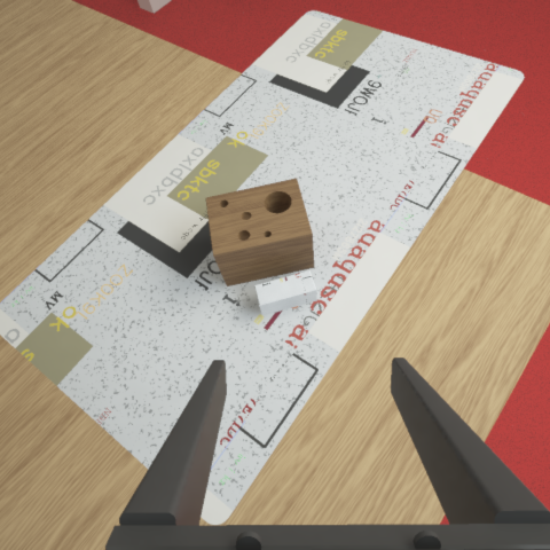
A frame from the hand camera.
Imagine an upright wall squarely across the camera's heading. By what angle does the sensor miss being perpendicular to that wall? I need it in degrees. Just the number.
30
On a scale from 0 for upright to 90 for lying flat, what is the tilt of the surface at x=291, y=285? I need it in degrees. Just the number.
90
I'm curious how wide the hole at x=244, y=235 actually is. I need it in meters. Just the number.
0.01
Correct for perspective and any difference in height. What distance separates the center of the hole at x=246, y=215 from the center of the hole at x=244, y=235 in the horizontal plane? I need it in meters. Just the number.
0.02
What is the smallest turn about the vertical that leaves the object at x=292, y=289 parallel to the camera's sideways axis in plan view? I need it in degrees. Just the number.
14
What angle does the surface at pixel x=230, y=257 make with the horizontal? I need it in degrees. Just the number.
89
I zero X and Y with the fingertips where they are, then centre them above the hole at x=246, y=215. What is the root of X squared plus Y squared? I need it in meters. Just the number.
0.19
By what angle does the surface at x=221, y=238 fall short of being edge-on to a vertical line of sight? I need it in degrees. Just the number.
90
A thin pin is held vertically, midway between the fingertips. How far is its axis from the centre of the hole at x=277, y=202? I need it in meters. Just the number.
0.19
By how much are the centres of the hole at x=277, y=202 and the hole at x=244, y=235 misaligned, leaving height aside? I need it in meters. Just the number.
0.04
